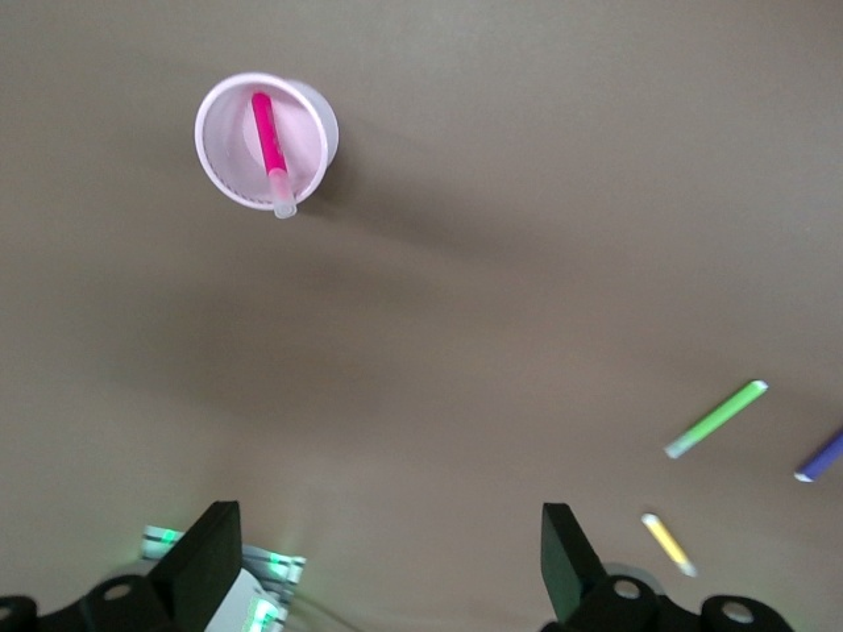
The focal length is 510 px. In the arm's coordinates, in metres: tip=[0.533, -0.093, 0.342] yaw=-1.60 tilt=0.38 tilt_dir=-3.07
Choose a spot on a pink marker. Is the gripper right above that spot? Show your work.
Pink marker: at (282, 194)
Spot straight below the gripper: (397, 221)
Error right in the picture: about -0.079 m
Error up in the picture: about 0.050 m
Picture right, in the arm's axes = (cos(yaw), sin(yaw)) = (cos(-1.60), sin(-1.60)) = (-0.029, -1.000)
Picture up, in the arm's axes = (-sin(yaw), cos(yaw)) = (1.000, -0.029)
Move = error right * picture right + error up * picture up = -0.079 * (-0.029, -1.000) + 0.050 * (1.000, -0.029) = (0.052, 0.078) m
Goal = tip + move = (0.533, -0.093) + (0.052, 0.078) = (0.585, -0.015) m
Distance to move = sqrt(0.052^2 + 0.078^2) = 0.094 m
Lined up (within 0.02 m)? 0.094 >= 0.02, so no
